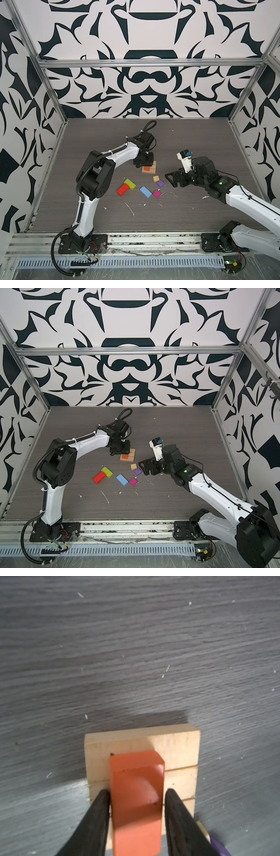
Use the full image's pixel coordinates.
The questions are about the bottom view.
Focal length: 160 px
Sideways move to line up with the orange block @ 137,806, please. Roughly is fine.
Right: 2 millimeters.
